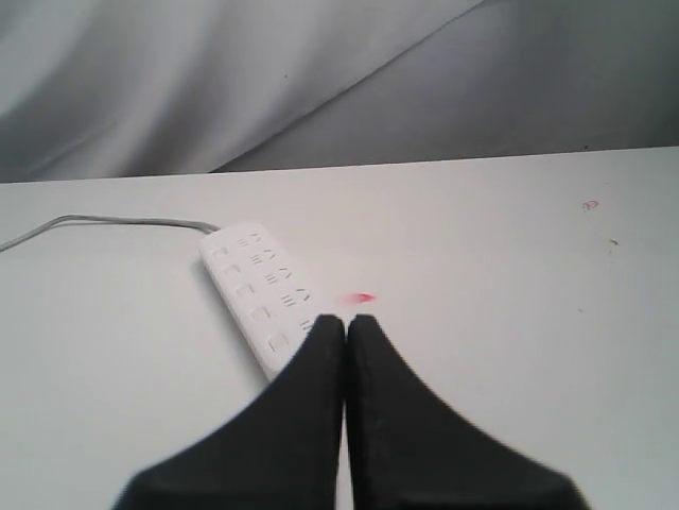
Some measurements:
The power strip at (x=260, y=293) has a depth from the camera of 0.452 m.
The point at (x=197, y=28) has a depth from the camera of 0.842 m.
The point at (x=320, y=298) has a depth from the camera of 0.437 m.
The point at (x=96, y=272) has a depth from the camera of 0.585 m.
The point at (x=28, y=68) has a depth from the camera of 0.965 m.
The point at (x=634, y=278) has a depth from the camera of 0.420 m.
